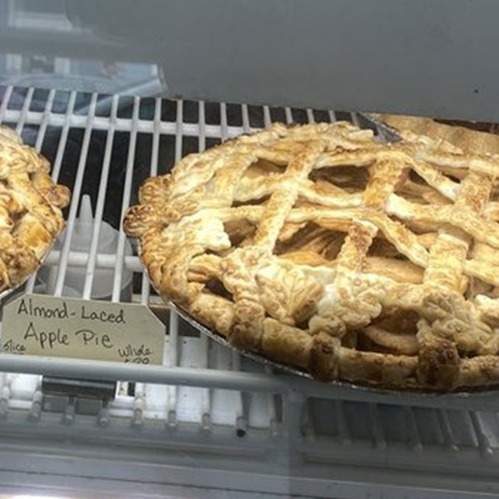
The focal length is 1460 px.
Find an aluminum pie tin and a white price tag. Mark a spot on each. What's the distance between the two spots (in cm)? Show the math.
Aluminum pie tin: at (350, 384), depth ~ 77.8 cm
White price tag: at (81, 330), depth ~ 78.3 cm
Difference in the image plane ~ 14.6 cm
Depth difference = 78.3 - 77.8 = 0.5 cm
Distance = sqrt(difference in the image plane**2 + depth difference**2) = sqrt(14.6**2 + 0.5**2) = 14.6 cm
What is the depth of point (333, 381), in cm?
78.0
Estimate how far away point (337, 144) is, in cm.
95.0
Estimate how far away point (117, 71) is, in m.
0.685
